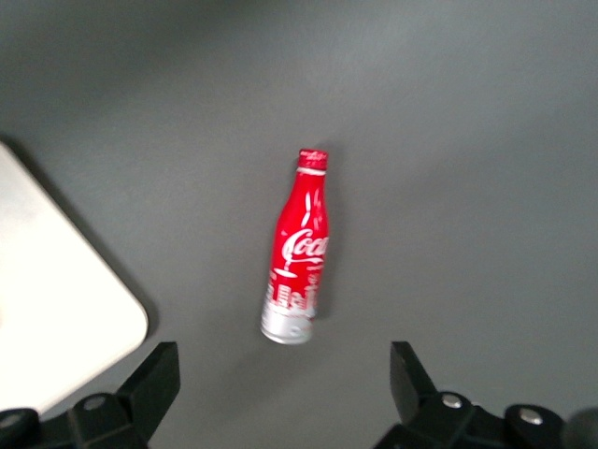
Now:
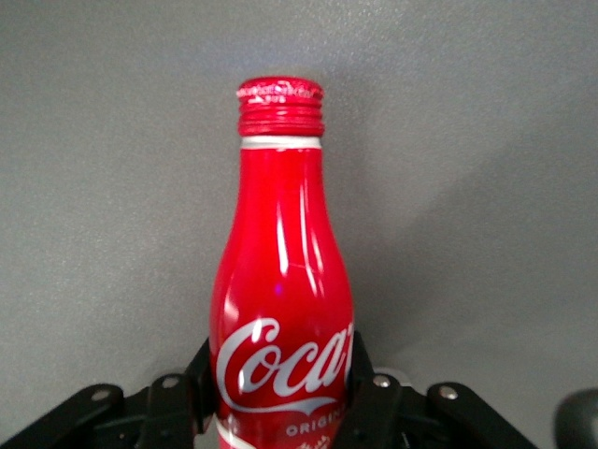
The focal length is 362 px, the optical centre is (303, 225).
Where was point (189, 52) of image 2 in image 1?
[277, 129]
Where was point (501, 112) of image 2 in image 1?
[393, 169]
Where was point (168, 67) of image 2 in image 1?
[268, 134]
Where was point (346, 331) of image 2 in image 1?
[328, 237]
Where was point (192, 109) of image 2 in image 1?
[275, 151]
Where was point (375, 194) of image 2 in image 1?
[342, 194]
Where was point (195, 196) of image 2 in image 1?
[270, 185]
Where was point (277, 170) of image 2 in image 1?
[310, 182]
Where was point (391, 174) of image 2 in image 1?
[349, 187]
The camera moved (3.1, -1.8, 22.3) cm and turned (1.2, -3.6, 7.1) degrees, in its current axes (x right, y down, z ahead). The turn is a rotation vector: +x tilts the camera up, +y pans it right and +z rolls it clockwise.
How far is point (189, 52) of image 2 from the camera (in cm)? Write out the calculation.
Same point in image 1: (277, 129)
Lens distortion: small
Corrected for the turn = (277, 129) rotated by (-1.2, 3.6, -7.1) degrees = (289, 140)
Disparity in x = 289 - 189 = 100 px
Pixels from centre = 289 - 303 = -14 px
Depth = (focal length × move right - pixels from centre × move ahead) / disparity = (362 × 3.1 - (-14) × 22.3) / 100 = (1122.2 - (-312.2)) / 100 = 1434.4 / 100 = 14.3 cm
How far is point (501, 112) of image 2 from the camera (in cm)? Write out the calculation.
Same point in image 1: (393, 169)
Lens distortion: small
Corrected for the turn = (393, 169) rotated by (-1.2, 3.6, -7.1) degrees = (410, 164)
Disparity in x = 410 - 501 = -91 px
Pixels from centre = 410 - 303 = 107 px
Depth = (focal length × move right - pixels from centre × move ahead) / disparity = (362 × 3.1 - 107 × 22.3) / (-91) = (1122.2 - 2386.1) / (-91) = -1263.9 / (-91) = 13.9 cm
